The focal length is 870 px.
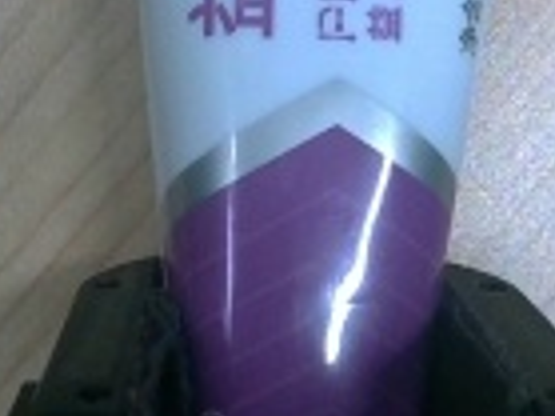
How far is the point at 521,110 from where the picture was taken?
0.348ft

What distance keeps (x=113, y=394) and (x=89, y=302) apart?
0.74 inches

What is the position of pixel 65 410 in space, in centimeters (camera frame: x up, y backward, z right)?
(-1.7, -6.9, -1.7)

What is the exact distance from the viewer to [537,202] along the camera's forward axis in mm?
107

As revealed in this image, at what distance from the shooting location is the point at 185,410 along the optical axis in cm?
8.1

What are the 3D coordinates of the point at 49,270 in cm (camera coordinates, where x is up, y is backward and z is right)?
(-0.8, -10.4, -2.8)

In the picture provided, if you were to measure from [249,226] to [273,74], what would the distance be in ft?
0.044

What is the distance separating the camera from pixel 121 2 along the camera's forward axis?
10.2 centimetres

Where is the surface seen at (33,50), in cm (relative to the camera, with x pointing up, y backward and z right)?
(1.8, -10.2, -2.9)

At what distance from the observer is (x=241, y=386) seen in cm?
7.8

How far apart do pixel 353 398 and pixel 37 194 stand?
0.048 meters

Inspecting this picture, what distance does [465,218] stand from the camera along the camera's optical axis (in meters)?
0.107

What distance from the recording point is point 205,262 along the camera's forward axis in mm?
80

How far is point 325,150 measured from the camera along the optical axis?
0.254 feet

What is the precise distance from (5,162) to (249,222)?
0.039 m

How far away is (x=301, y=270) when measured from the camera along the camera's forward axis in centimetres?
7.8
